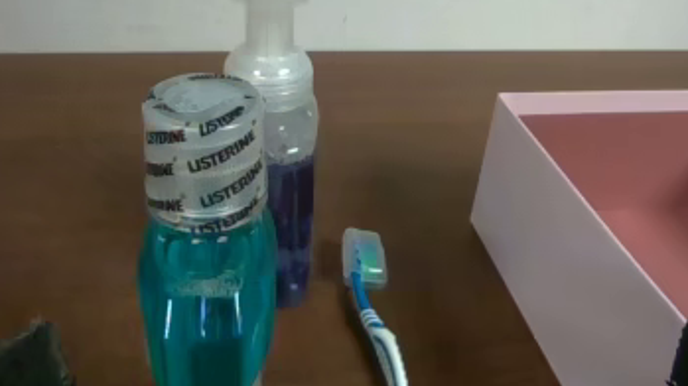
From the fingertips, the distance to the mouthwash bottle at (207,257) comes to 3 inches.
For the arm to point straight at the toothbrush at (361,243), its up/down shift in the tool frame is 6 inches down.
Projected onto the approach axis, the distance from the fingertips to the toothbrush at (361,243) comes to 9 inches.
